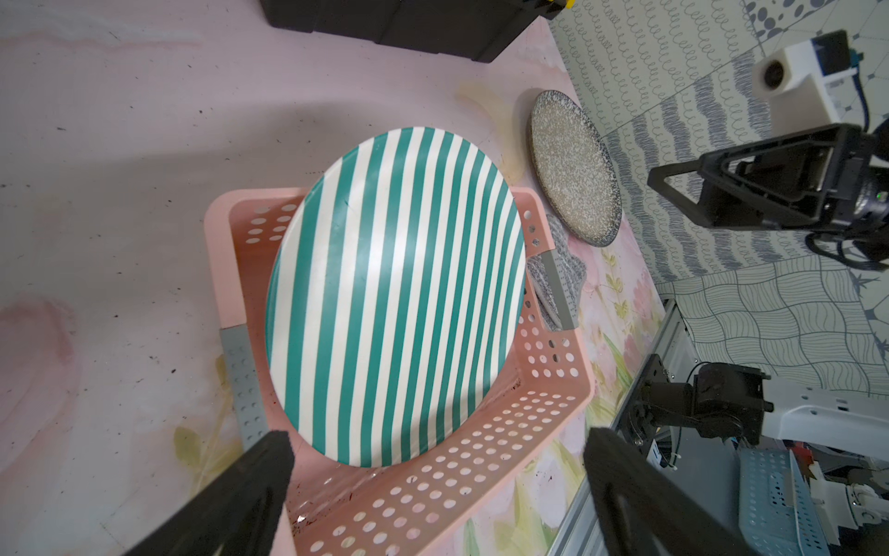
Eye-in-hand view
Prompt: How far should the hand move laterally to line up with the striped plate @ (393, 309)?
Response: left by 3.3 cm

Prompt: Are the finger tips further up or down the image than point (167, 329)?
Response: down

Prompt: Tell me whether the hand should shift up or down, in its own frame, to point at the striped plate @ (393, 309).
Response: down

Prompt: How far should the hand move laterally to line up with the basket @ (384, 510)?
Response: left by 3.7 cm

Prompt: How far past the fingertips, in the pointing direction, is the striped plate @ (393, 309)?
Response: approx. 13.0 cm

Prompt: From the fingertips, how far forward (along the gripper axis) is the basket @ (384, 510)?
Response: approx. 5.7 cm

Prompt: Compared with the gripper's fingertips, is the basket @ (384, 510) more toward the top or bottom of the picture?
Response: bottom

